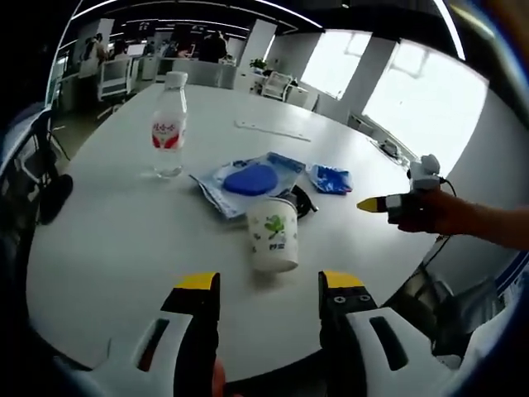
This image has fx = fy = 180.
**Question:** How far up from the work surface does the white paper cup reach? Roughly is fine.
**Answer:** 6 centimetres

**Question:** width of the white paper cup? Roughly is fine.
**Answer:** 6 centimetres

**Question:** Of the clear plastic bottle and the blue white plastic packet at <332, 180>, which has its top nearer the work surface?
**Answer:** the blue white plastic packet

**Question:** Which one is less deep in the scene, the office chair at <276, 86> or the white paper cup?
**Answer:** the white paper cup

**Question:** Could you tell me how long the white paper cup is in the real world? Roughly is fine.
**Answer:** 9 centimetres

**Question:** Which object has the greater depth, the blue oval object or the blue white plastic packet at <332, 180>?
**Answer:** the blue white plastic packet

